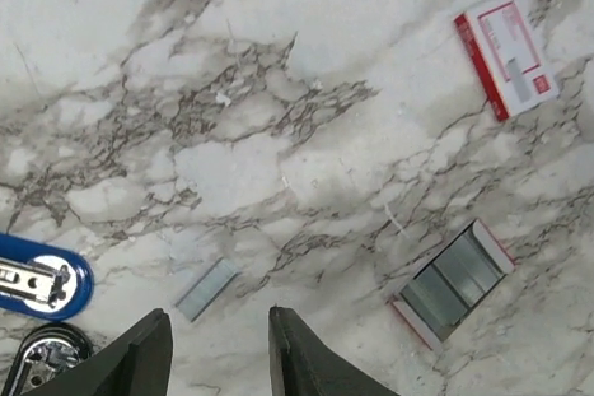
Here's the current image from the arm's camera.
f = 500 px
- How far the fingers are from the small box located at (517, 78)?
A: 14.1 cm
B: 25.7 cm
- B
